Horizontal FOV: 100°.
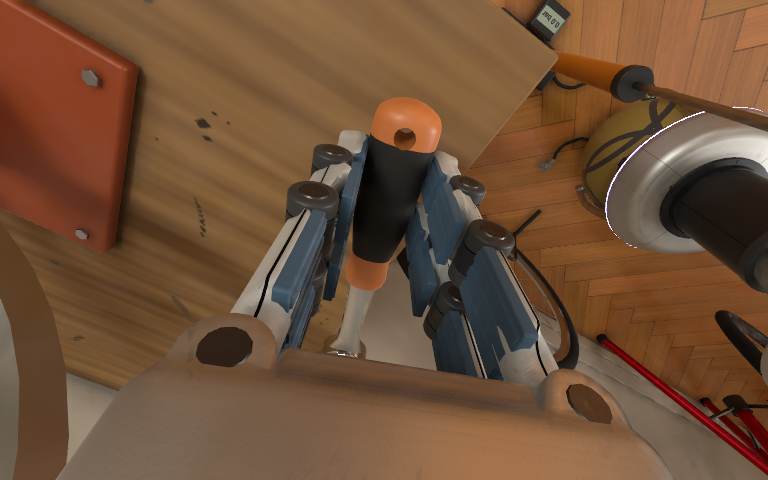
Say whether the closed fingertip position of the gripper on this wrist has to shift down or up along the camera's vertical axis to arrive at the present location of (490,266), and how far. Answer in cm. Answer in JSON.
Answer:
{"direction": "down", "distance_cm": 2.2}

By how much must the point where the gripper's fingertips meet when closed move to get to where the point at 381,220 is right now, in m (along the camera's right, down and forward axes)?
(-0.003, 0.006, 0.006)

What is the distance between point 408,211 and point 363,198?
0.022 m

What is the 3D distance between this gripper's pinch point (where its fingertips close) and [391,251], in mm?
30

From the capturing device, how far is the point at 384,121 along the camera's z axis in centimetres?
12.9

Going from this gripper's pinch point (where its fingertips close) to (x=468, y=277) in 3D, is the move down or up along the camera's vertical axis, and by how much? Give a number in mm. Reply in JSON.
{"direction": "down", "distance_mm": 26}

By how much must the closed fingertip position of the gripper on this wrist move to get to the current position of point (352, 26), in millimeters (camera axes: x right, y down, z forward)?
(-23, -126, 67)

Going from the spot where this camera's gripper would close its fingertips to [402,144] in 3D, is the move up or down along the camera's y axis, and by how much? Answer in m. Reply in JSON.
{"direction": "up", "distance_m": 0.026}

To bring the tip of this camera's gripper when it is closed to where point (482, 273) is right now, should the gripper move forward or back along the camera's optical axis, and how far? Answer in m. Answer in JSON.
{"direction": "back", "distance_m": 0.058}

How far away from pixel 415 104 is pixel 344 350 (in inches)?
6.52

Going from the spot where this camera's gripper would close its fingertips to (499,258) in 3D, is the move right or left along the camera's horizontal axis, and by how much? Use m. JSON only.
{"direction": "right", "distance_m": 0.031}

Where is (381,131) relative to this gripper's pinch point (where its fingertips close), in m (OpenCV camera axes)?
(-0.003, -0.029, -0.017)

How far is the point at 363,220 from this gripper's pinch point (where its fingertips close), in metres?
0.015

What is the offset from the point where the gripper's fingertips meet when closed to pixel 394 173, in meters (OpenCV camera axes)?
(0.003, -0.013, -0.009)

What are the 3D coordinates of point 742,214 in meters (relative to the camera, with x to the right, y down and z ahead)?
(0.646, -0.046, 0.587)

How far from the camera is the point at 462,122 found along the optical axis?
0.242m

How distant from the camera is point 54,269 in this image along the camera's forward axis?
37.1 centimetres

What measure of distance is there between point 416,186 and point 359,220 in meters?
0.033

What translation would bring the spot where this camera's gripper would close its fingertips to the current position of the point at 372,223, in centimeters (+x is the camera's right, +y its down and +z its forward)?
(-0.7, 0.7, 0.7)

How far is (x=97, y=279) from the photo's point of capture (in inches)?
14.73
